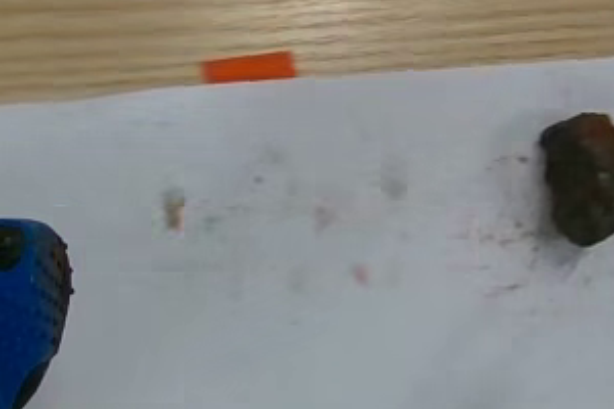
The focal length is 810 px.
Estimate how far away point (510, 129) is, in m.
0.186
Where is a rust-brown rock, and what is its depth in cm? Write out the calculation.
Pixel: (598, 176)
Endpoints: (585, 113), (608, 235)
Apparent size = sqrt((608 - 585)^2 + (235 - 113)^2) = 124 px
Actual size: about 2.7 cm
Depth = focal length * actual size / apparent size = 810 * 2.7 / 124 = 17.6 cm
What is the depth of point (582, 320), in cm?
18.8
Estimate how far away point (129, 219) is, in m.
0.170
